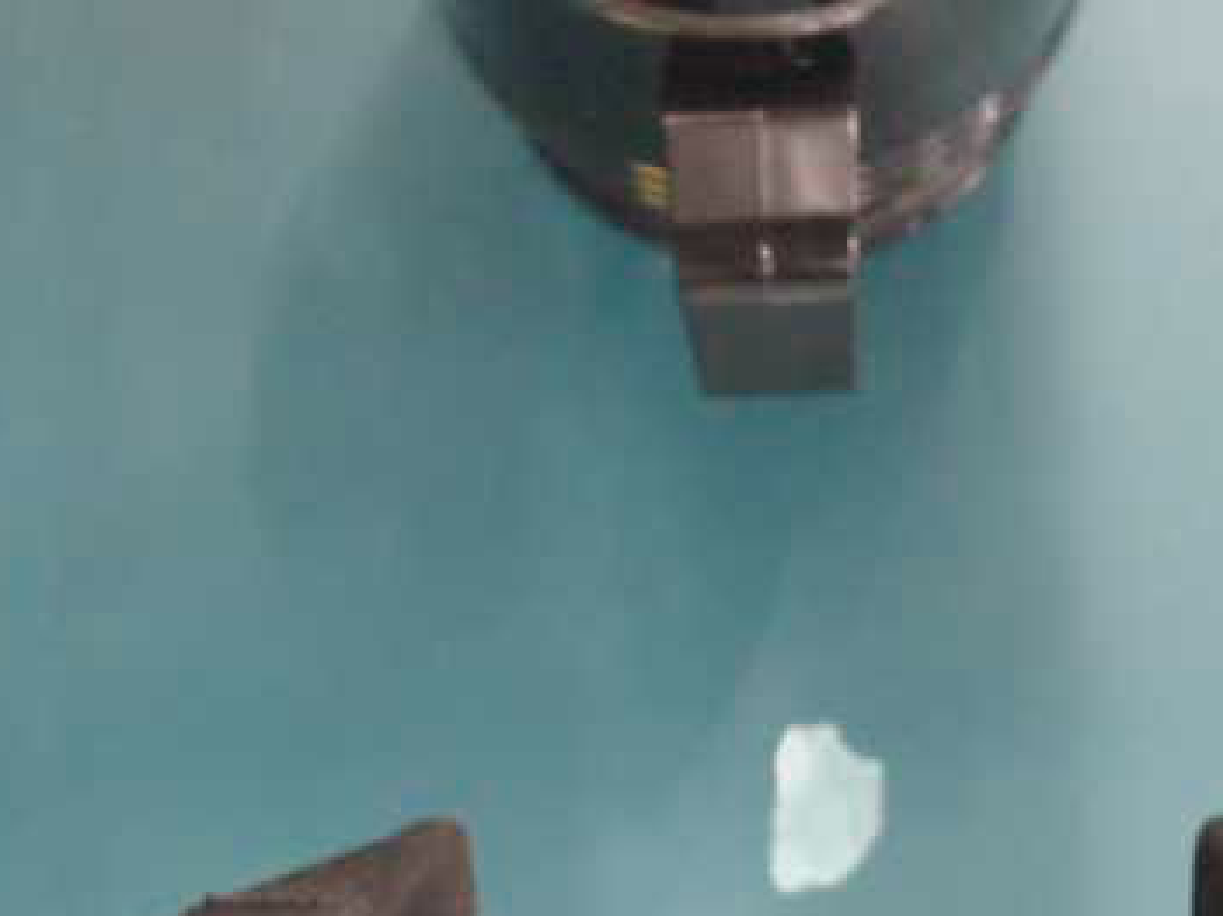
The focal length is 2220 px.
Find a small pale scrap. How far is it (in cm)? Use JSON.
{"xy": [827, 813], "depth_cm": 24.2}
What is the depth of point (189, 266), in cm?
24.8
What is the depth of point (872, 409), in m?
0.247
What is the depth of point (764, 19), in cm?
18.6
